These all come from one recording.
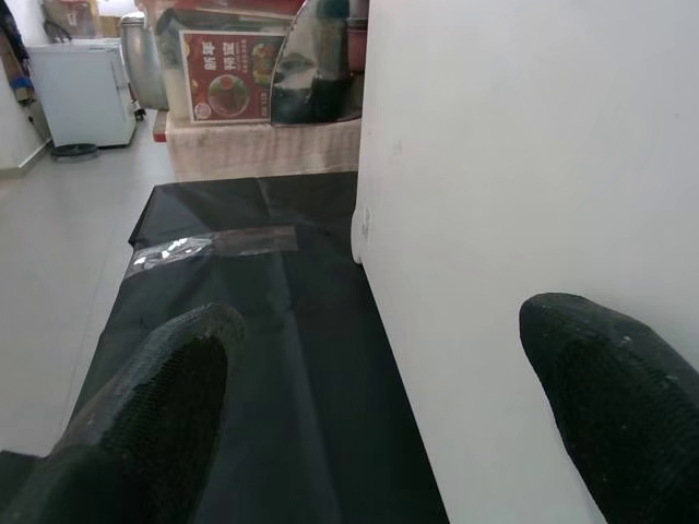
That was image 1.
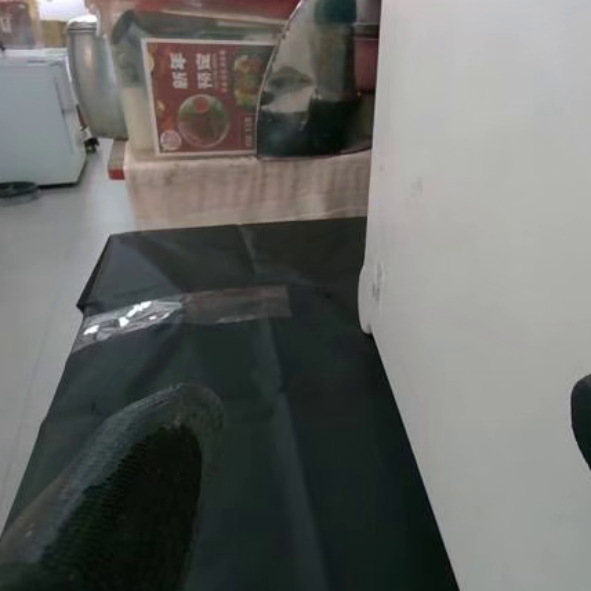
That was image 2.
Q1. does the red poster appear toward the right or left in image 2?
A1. left

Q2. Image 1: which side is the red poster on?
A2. left

